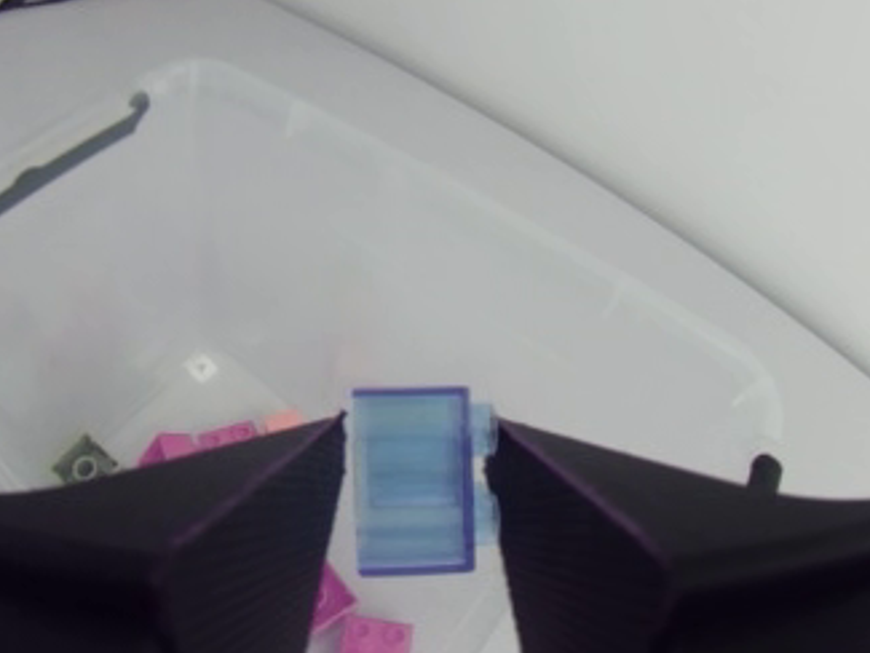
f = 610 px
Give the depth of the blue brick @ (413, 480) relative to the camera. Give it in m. about 0.100 metres
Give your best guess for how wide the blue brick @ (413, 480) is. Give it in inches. about 0.8 inches
